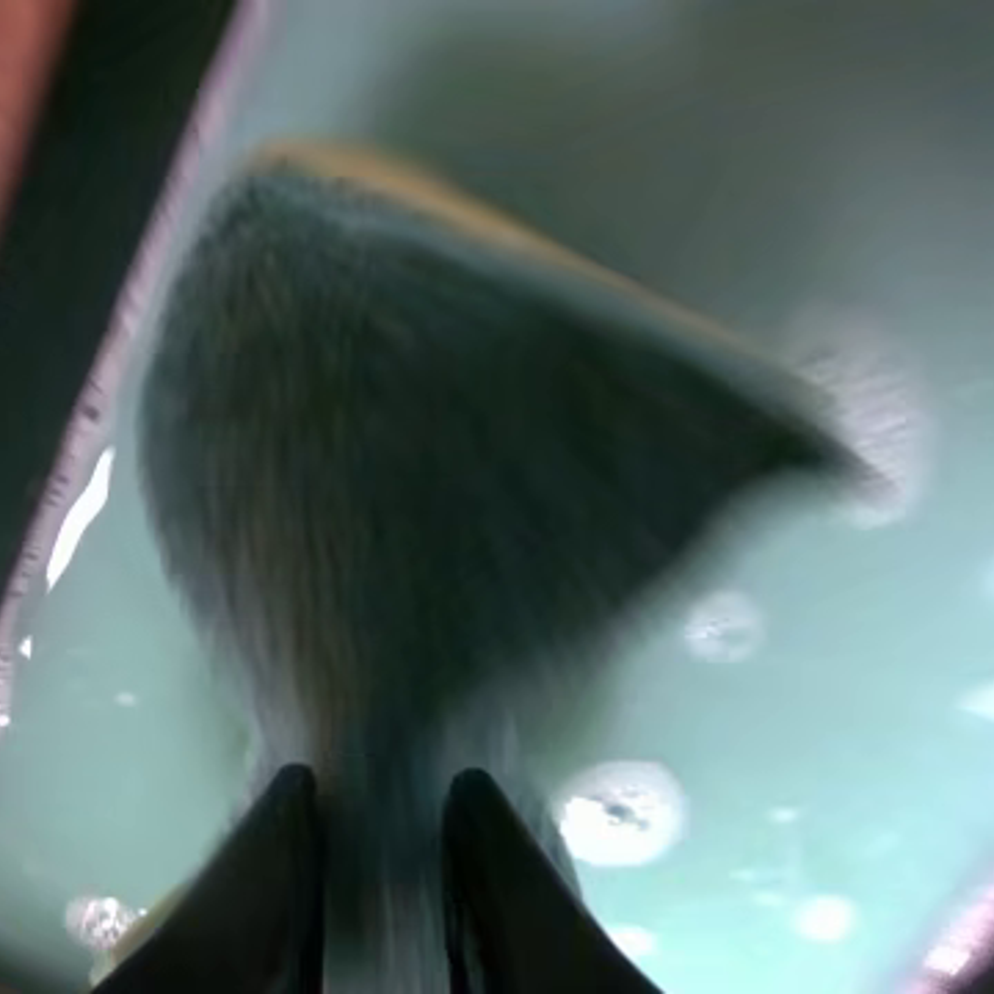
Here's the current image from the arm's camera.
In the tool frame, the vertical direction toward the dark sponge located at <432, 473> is up.
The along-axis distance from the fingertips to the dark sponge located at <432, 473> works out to 3.9 cm.
